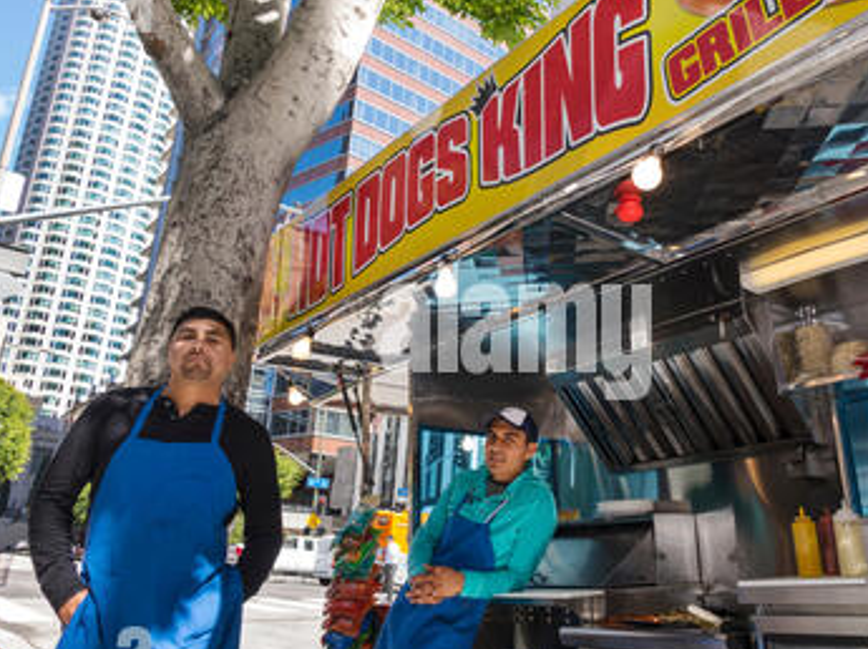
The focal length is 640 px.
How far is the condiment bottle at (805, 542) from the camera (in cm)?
356.8
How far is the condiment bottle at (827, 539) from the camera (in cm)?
356.2
